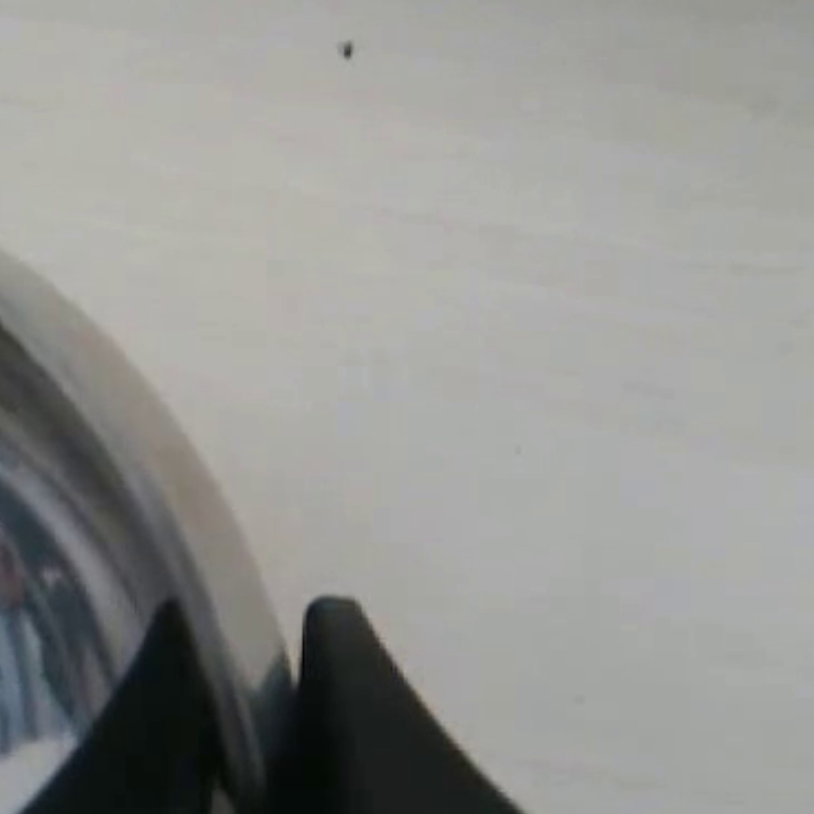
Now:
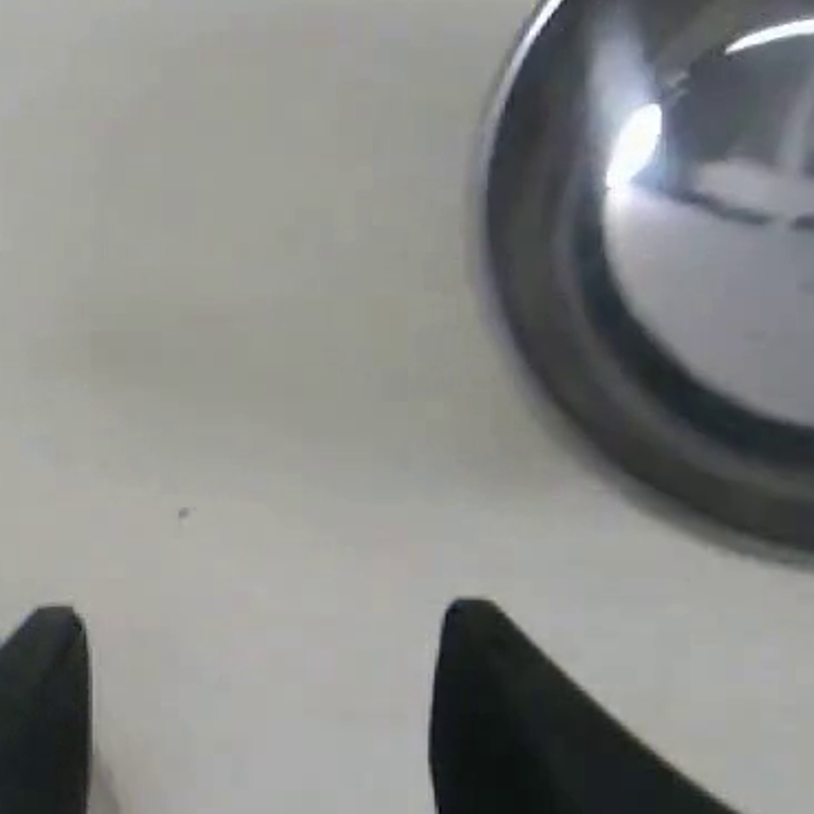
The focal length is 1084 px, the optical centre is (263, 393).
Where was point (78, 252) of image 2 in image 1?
out of view
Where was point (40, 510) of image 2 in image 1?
[45, 12]
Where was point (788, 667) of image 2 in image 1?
out of view
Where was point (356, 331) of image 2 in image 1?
out of view
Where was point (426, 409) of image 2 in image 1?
out of view
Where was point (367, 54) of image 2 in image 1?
out of view
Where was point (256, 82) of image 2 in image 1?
out of view
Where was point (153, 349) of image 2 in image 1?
out of view
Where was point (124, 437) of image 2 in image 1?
out of view
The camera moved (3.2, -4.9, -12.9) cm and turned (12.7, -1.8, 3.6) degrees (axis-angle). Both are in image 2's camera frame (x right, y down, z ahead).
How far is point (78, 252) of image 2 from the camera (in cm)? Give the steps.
Match in image 1: out of view, so can't triangulate
Estimated depth ≈ 30.8 cm
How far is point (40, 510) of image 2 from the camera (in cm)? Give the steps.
Match in image 1: (45, 12)
Lens distortion: small
With the camera's turn undone = (45, 12) rotated by (-12.7, 1.8, -3.6) degrees = (75, 280)
Parallax in y = 280 − 510 = -230 px
Pixels from centre = 280 − 393 = -113 px
Depth = (focal length × move down − pixels from centre × move ahead) / parallax = (1084 × (-4.9) − (-113) × (-12.9)) / (-230) = (-5311.6 − 1457.7) / (-230) = -6769.3 / (-230) = 29.4 cm
